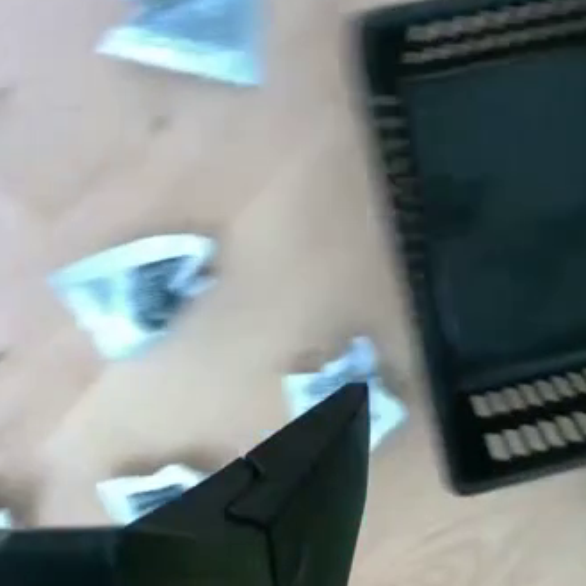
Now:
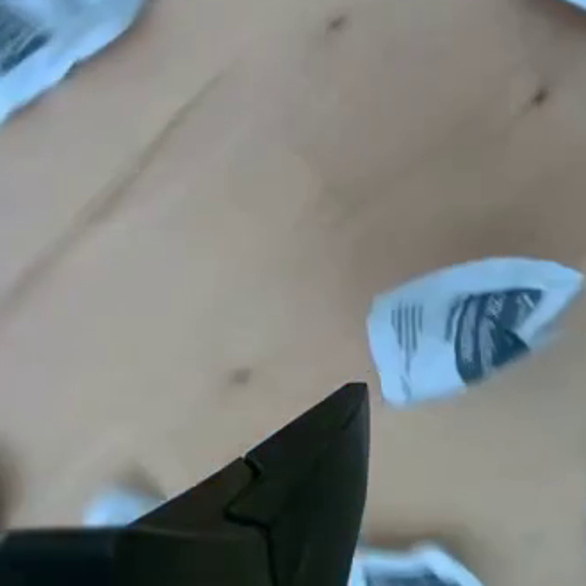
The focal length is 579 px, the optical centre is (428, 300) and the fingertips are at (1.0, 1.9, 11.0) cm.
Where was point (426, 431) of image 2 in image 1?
[146, 373]
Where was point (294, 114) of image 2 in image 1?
out of view
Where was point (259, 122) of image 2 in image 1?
out of view
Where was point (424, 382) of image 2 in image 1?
[129, 335]
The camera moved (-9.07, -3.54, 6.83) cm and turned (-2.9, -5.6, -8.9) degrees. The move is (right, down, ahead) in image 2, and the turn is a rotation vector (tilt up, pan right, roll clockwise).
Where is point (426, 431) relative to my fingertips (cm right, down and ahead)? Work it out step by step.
Match in image 1: (146, 373)
Lens distortion: small
Corrected for the turn = (146, 373) rotated by (2.9, 5.6, 8.9) degrees = (208, 303)
Disparity in x = 208 - 426 = -218 px
Pixels from centre = 208 - 428 = -220 px
Depth = (focal length * move right - pixels from centre * move ahead) / disparity = (579 * (-9.07) - (-220) * 6.83) / (-218) = (-5251.53 - (-1502.6)) / (-218) = -3748.93 / (-218) = 17.2 cm
Right of the camera = (x - centre x) * depth / focal length = (426 - 428) * 17.2 / 579 = -0.1 cm
Down from the camera = (y - centre y) * depth / focal length = (431 - 300) * 17.2 / 579 = 3.9 cm
Offset = (right, down, depth) - fingertips = (-0.1, 3.9, 17.2) - (1.0, 1.9, 11.0) = (-1.1, 2.0, 6.2) cm
Is that point where the fingertips would close? no
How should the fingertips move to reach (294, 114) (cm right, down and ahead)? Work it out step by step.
Match in image 1: out of view, so can't triangulate
Depth ~ 13.9 cm
Right of the camera = (x - centre x) * depth / focal length = (294 - 428) * 13.9 / 579 = -3.2 cm
Down from the camera = (y - centre y) * depth / focal length = (114 - 300) * 13.9 / 579 = -4.5 cm
Offset = (right, down, depth) - fingertips = (-3.2, -4.5, 13.9) - (1.0, 1.9, 11.0) = (-4.2, -6.4, 2.9) cm
Is that point where the fingertips would close? no
